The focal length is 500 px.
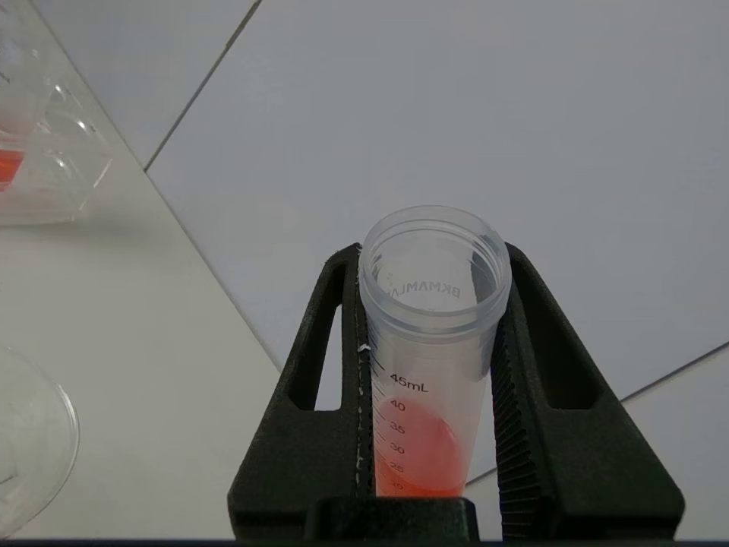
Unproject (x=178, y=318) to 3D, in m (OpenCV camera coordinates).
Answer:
(-0.148, 0.036, 0.400)

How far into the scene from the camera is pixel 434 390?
10.9cm

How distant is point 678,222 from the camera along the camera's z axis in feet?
0.93

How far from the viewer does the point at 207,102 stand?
43.6 cm

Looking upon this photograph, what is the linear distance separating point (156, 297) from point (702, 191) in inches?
15.20

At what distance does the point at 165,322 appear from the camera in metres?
0.39

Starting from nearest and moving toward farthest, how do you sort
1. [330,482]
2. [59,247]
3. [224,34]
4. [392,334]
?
1. [330,482]
2. [392,334]
3. [59,247]
4. [224,34]

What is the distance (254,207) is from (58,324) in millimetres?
171

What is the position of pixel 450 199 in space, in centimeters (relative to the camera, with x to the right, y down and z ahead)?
(6.1, -5.2, 34.7)

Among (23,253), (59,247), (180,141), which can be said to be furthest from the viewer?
(180,141)

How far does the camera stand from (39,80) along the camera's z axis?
0.29 m

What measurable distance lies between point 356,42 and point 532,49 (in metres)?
0.13

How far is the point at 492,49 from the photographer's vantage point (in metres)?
0.32

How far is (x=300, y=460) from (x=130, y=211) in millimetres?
423

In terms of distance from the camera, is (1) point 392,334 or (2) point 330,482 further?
(1) point 392,334

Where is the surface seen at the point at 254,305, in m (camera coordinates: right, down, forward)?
(-0.097, 0.029, 0.446)

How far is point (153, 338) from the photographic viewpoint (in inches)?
14.59

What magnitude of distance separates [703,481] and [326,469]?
12.91 inches

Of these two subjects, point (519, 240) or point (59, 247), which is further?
point (59, 247)

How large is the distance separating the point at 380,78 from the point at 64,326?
274 mm

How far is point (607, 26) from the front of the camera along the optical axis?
28.6 cm

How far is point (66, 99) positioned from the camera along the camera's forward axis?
18.37 inches

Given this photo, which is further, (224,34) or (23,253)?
(224,34)
